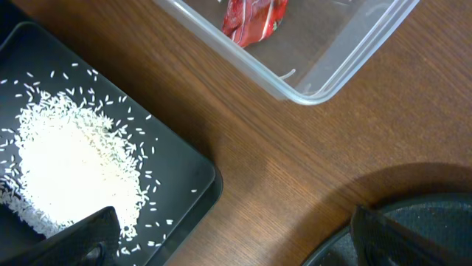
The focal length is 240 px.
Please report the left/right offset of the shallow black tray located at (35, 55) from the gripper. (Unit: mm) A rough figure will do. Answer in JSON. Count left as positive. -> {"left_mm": 200}
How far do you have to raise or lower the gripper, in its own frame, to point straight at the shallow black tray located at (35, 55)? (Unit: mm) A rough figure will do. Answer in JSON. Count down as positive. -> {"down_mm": -39}
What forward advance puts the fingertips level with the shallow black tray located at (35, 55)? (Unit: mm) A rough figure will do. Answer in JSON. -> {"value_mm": 174}
